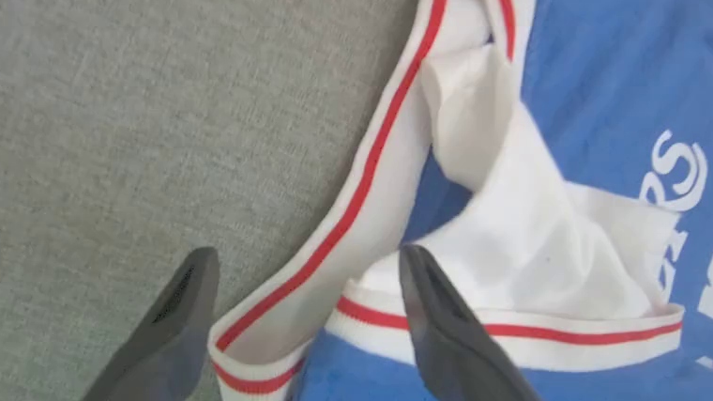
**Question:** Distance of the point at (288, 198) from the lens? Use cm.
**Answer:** about 14.7 centimetres

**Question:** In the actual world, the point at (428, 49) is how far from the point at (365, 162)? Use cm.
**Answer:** about 4.3 centimetres

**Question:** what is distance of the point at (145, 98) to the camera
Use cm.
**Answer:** about 12.8 centimetres

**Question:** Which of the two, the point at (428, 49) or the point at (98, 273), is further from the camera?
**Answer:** the point at (428, 49)

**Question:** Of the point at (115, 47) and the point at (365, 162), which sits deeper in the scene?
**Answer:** the point at (365, 162)

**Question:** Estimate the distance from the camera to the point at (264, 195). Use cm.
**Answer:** about 14.3 centimetres

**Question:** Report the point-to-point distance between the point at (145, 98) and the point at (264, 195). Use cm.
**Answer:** about 4.5 centimetres

